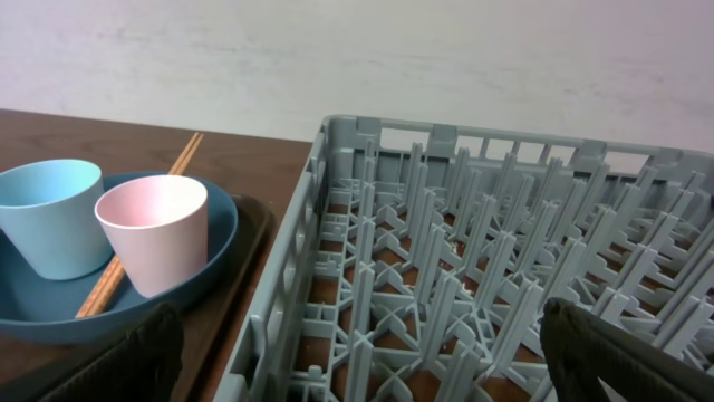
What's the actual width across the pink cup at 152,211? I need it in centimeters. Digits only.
7.2
